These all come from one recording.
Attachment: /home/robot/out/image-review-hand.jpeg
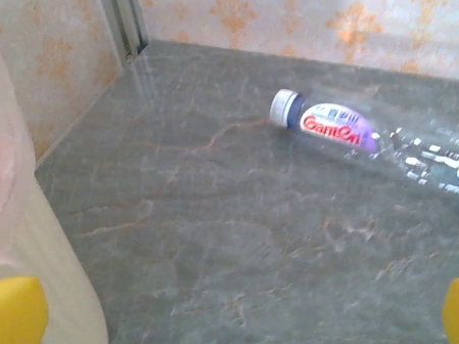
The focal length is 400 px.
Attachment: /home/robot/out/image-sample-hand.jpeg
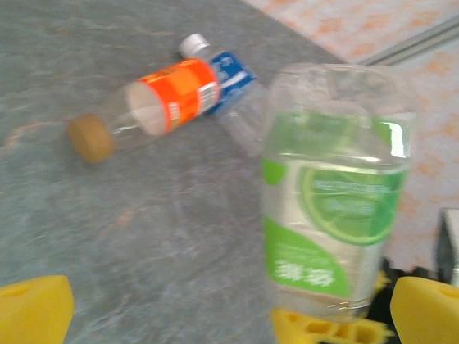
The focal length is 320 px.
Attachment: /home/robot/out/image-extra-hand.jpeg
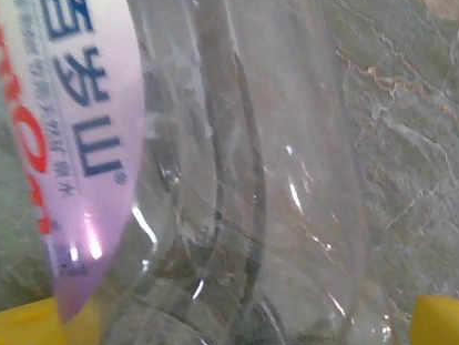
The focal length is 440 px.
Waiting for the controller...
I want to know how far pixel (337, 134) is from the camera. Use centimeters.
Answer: 11.8
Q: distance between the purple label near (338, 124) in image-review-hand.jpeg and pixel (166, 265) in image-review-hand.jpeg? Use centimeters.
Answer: 16.9
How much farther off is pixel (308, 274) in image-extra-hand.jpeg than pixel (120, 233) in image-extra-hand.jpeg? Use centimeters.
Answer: 5.8
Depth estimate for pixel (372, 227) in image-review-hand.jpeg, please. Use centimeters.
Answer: 30.4
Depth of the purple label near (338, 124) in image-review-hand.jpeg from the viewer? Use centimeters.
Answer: 31.3
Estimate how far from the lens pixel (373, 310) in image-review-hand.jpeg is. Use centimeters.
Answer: 26.4
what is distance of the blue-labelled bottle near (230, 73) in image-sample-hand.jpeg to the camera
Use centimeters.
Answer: 36.3
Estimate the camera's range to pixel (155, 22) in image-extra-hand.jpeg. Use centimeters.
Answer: 10.6
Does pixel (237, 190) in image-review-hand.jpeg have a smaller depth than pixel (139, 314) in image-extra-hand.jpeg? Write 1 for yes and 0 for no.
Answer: 0
